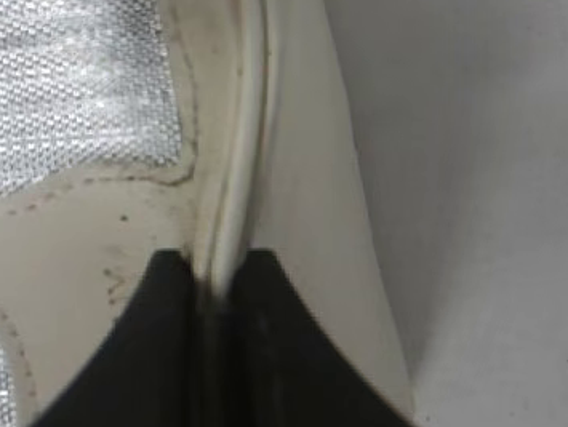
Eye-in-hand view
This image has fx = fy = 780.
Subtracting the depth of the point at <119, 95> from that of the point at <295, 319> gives -89 mm.
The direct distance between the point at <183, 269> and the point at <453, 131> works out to 151 mm.
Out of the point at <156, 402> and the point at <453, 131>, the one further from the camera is the point at <453, 131>.
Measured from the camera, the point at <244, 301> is 101 mm away.
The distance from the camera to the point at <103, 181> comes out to 191 mm.
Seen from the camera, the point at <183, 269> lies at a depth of 110 mm.
